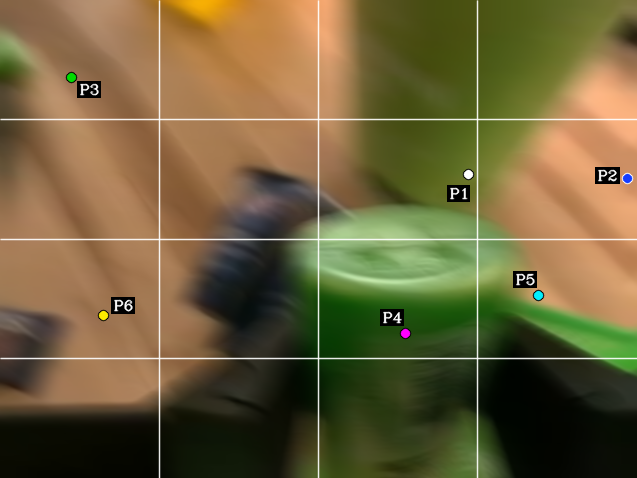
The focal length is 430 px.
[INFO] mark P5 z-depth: 256 mm
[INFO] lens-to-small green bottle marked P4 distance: 64 mm
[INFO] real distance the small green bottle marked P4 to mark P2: 295 mm
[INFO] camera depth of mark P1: 201 mm
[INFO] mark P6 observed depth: 275 mm
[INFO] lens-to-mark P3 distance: 337 mm
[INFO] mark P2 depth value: 274 mm
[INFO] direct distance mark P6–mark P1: 233 mm
